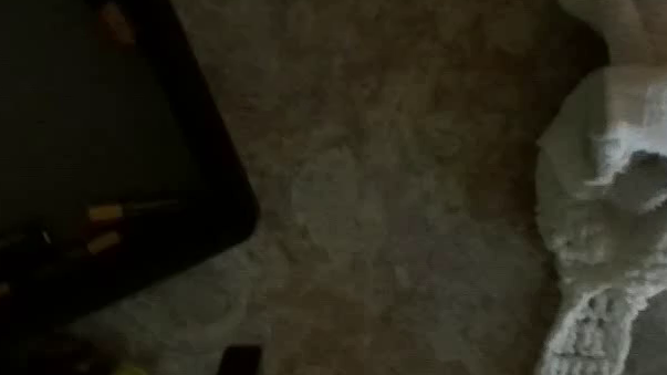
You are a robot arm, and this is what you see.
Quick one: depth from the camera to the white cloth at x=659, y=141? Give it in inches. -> Approx. 10.8 in
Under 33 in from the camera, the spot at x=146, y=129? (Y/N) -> Y
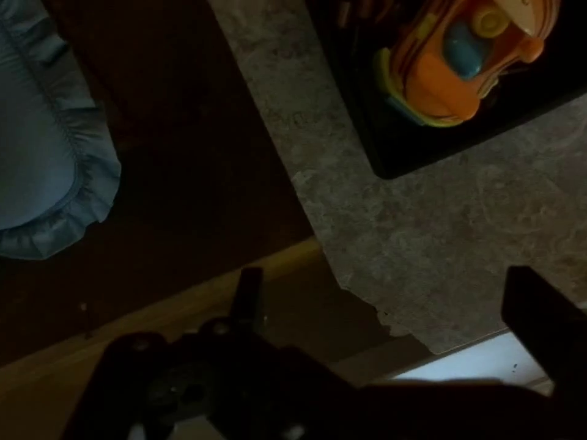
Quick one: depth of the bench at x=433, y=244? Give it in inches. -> Approx. 15.4 in
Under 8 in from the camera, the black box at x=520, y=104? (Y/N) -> N
